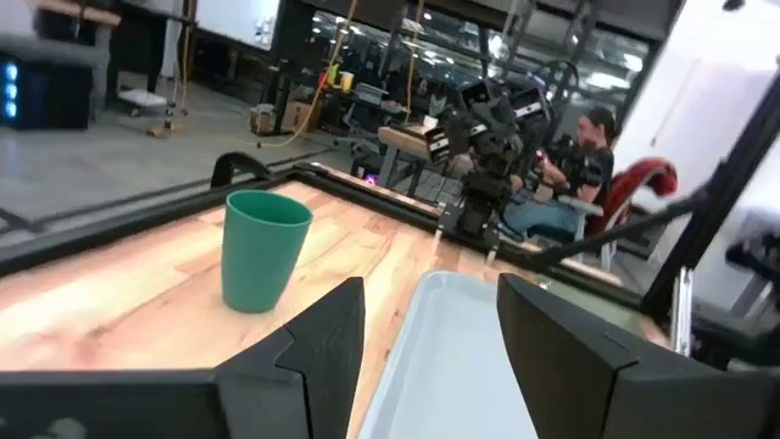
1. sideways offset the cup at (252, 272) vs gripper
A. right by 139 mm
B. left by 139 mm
B
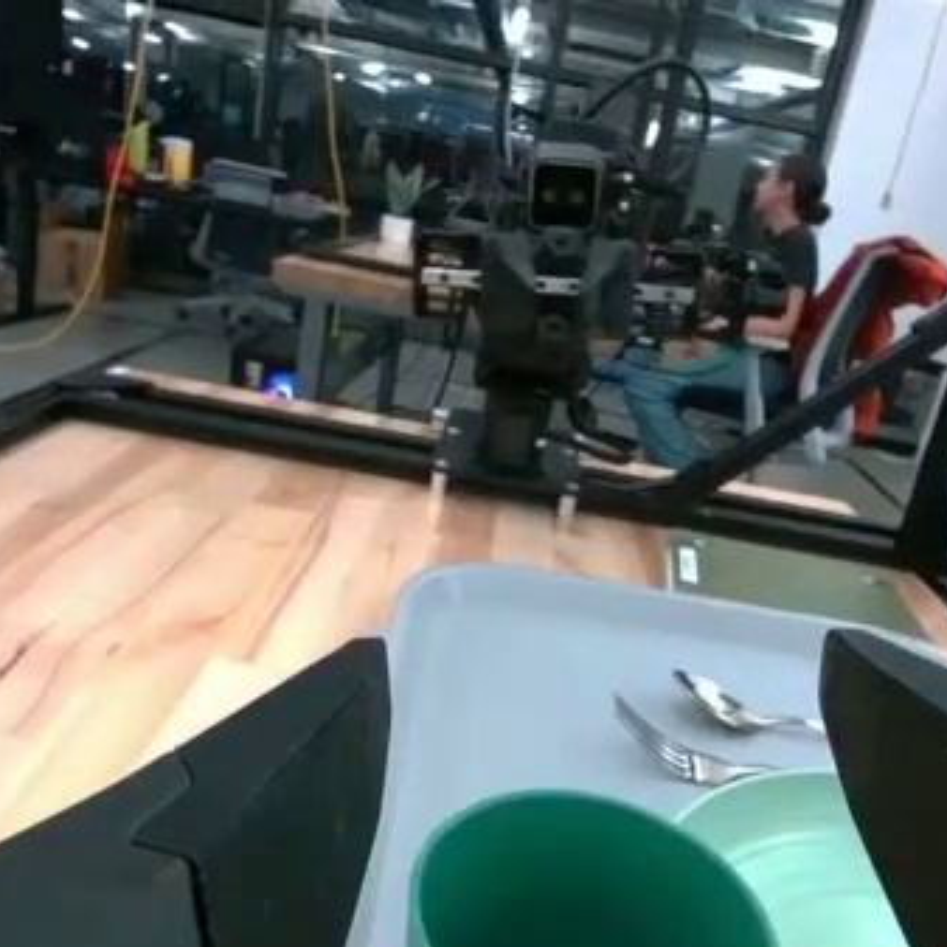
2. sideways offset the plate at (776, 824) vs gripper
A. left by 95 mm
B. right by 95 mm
B
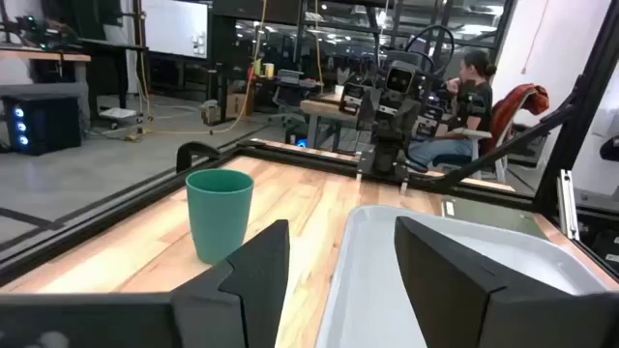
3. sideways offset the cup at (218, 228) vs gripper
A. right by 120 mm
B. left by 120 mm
B
